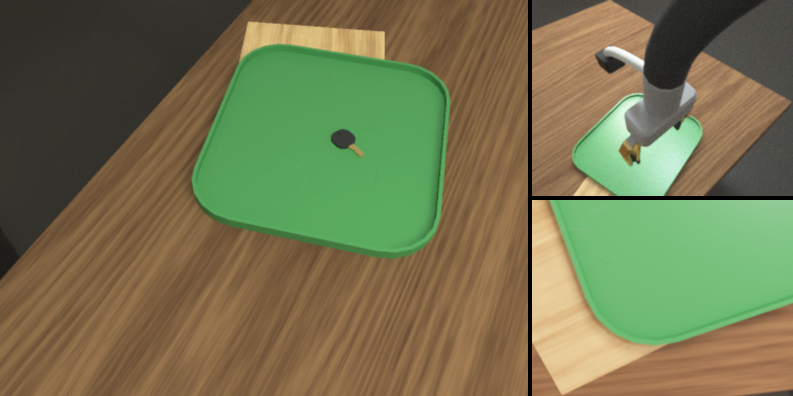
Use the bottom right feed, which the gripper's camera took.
Query: Let me know the depth of the tray near <710, 209>. [cm] Tell me briefly.
Result: Looks like 34 cm.
Query: Measure how far the tray near <710, 209> and the spot at <754, 274> are from each other. [cm] Tell me briefly.
Result: Best guess: 7 cm.
Query: Measure the straight-line distance from the spot at <789, 207> to the spot at <690, 369>. [cm] Tell me briefly.
Result: About 17 cm.
Query: Tell me how far into the scene the spot at <754, 274> sits, measured from the camera. [cm] Tell me briefly.
Result: Estimated at 35 cm.
